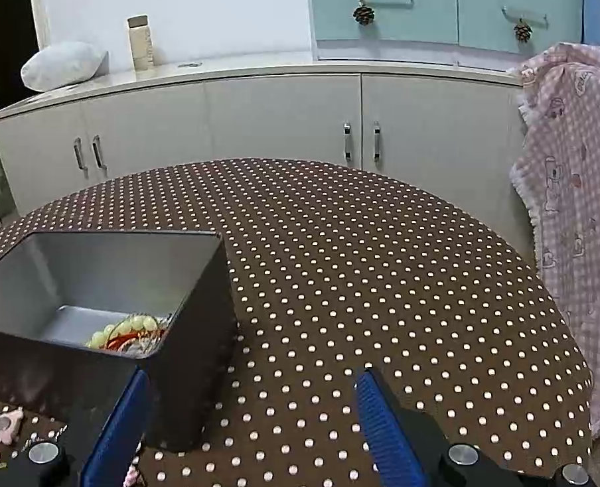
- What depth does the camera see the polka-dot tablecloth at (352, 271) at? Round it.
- The estimated depth of the polka-dot tablecloth at (352, 271) from the camera is 29 centimetres.
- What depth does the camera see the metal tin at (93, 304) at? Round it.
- The estimated depth of the metal tin at (93, 304) from the camera is 26 centimetres.
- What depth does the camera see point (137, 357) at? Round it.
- The estimated depth of point (137, 357) from the camera is 14 centimetres.
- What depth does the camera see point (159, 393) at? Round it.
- The estimated depth of point (159, 393) from the camera is 15 centimetres.
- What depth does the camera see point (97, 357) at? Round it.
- The estimated depth of point (97, 357) from the camera is 14 centimetres.
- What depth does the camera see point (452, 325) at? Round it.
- The estimated depth of point (452, 325) from the camera is 24 centimetres.
